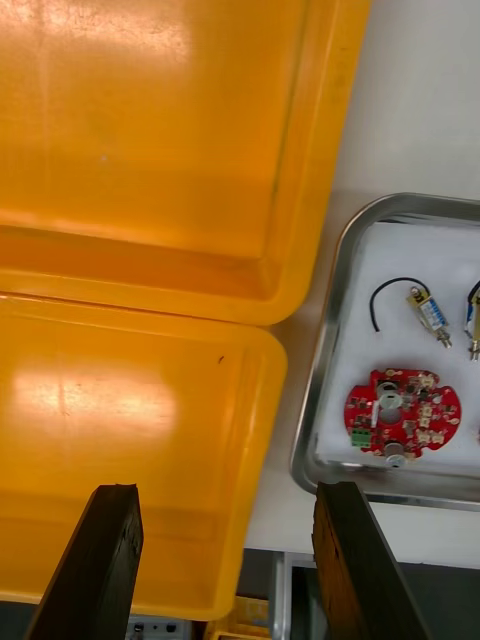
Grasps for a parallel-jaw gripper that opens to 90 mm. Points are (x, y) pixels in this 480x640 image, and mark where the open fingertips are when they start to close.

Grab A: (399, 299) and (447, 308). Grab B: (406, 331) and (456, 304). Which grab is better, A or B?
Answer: B

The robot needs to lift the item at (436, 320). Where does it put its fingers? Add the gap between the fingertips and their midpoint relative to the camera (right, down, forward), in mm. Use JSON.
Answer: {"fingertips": [[408, 332], [454, 306]], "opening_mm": 37, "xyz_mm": [150, 7, 292]}

